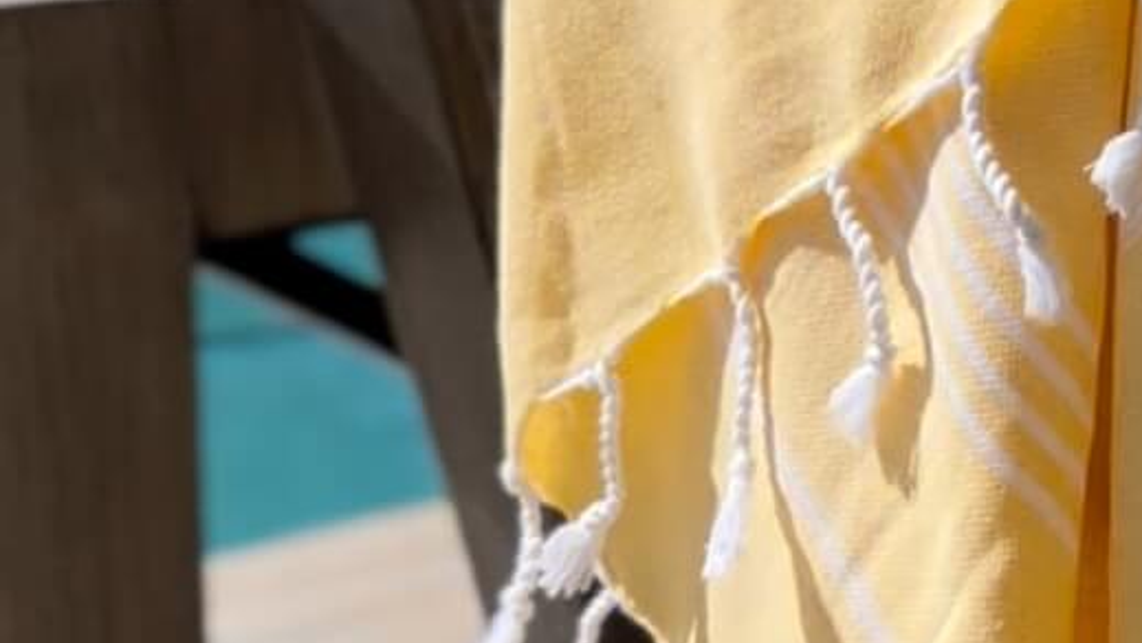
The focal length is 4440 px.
[request] how long is the knotted tassel located at (736, 432)
(Unit: m)
[reply] 0.09 m.
[request] Need depth of the yellow beach towel from the camera. (Unit: m)
[reply] 1.18 m.
[request] Which is farther away in this picture, the chair backrest located at (419, 126) or the knotted tassel located at (736, 432)?
[reply] The chair backrest.
